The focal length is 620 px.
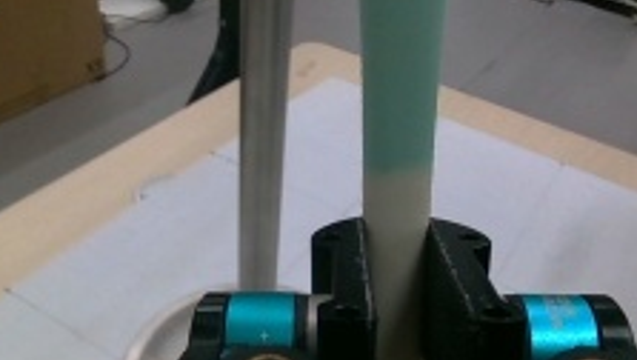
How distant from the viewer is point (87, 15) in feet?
6.008

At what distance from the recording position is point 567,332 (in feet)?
0.249

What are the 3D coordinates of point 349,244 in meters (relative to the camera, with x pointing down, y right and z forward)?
(0.010, 0.005, 0.090)

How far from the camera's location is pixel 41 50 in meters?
1.737

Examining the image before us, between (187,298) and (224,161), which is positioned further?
(224,161)

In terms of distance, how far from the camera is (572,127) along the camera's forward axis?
6.725 feet

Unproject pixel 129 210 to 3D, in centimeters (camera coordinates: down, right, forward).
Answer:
(2.3, -13.9, 46.2)

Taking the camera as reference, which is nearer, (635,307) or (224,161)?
(635,307)

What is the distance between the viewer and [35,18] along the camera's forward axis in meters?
1.684

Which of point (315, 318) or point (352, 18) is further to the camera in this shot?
point (352, 18)

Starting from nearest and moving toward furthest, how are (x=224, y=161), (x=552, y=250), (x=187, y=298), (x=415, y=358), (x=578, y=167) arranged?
(x=415, y=358) → (x=187, y=298) → (x=552, y=250) → (x=224, y=161) → (x=578, y=167)

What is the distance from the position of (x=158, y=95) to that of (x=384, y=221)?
1910mm

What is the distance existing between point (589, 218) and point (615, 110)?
6.189 ft

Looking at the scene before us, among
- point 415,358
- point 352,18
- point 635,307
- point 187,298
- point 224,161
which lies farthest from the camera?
point 352,18

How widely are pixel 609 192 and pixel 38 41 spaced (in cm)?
159.2

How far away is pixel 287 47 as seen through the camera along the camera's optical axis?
23.9 centimetres

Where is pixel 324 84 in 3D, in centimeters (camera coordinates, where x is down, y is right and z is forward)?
(-9.9, 0.7, 66.4)

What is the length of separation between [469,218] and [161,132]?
0.937 feet

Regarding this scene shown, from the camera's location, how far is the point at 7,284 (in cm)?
39.6

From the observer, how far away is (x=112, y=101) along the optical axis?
1.864m

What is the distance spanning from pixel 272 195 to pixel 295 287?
0.513ft

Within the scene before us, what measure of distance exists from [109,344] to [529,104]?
202.4cm

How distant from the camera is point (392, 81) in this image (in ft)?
0.272
